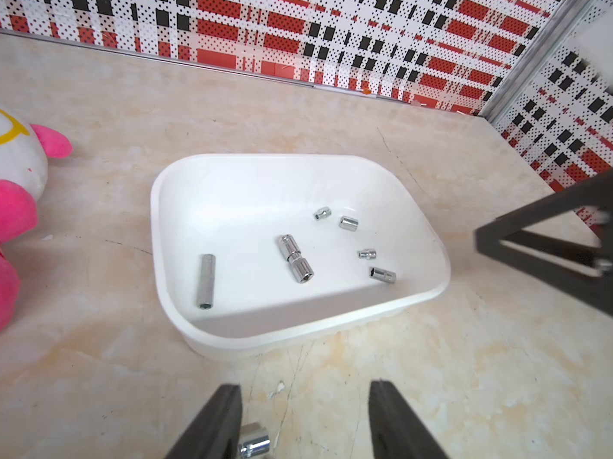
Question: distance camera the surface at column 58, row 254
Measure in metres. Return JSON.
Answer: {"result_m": 0.231}

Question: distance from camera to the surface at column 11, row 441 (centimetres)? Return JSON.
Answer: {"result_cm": 16.4}

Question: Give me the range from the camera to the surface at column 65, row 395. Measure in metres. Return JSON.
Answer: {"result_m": 0.183}

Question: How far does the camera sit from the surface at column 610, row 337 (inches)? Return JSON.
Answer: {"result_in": 14.8}

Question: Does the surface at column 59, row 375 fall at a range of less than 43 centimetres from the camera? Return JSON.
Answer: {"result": true}

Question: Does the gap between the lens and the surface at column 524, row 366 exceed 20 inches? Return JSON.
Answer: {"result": false}

